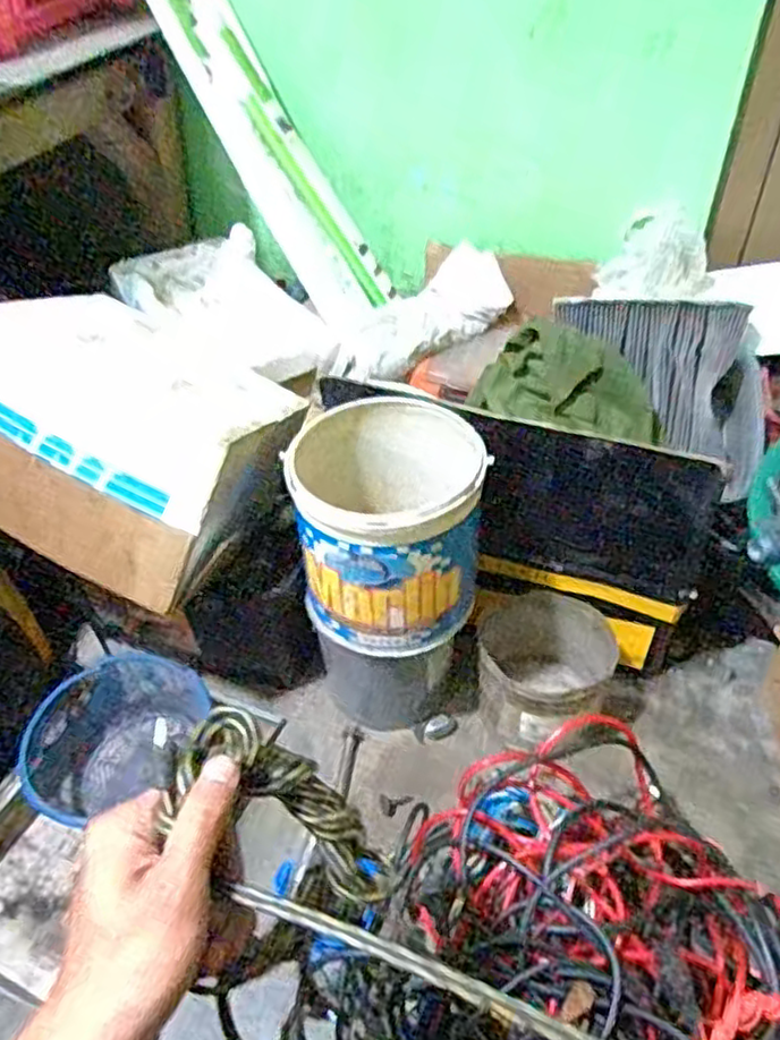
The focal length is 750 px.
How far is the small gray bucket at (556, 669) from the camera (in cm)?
84.2
